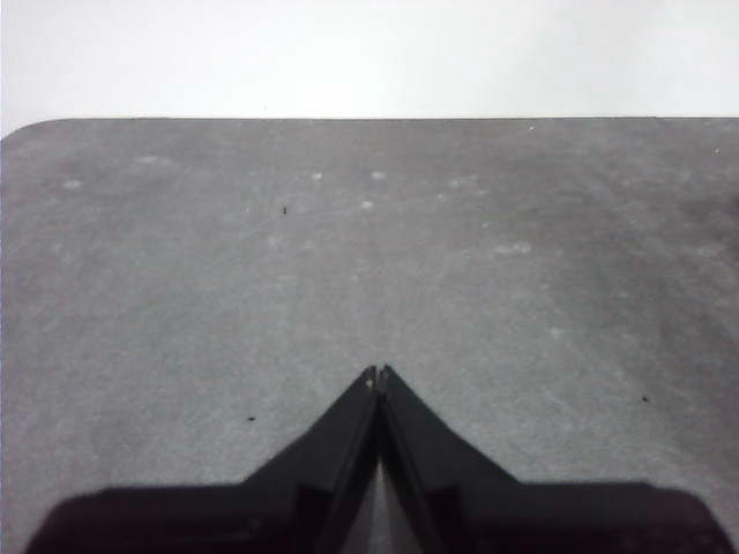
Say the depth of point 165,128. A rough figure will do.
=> ~656 millimeters
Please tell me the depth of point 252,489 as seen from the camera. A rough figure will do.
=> ~57 millimeters
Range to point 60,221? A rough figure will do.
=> ~451 millimeters
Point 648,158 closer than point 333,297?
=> no
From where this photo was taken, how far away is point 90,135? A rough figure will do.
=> ~631 millimeters
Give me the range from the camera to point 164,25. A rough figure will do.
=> ~632 millimeters
